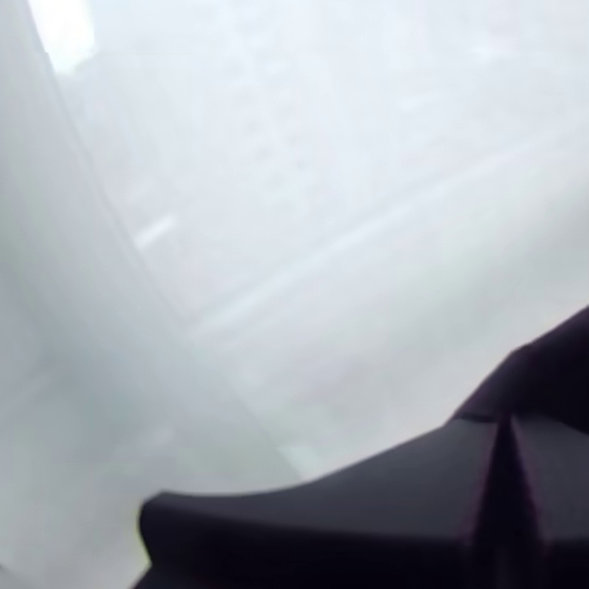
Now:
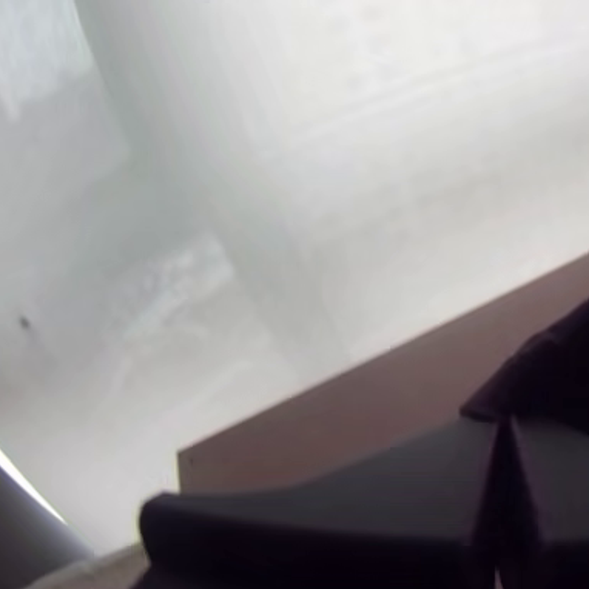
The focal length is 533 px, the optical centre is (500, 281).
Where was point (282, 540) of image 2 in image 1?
on the gripper
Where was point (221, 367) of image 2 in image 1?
hidden
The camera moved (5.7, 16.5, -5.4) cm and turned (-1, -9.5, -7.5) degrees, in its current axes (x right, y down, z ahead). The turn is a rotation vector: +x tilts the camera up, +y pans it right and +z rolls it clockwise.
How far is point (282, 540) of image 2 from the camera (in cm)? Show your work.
Same point in image 1: it moves with the camera, so can't triangulate
Depth by eye ~ 3.8 cm
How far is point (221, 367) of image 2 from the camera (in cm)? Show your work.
Same point in image 1: hidden, so can't triangulate
Depth by eye ~ 62.2 cm
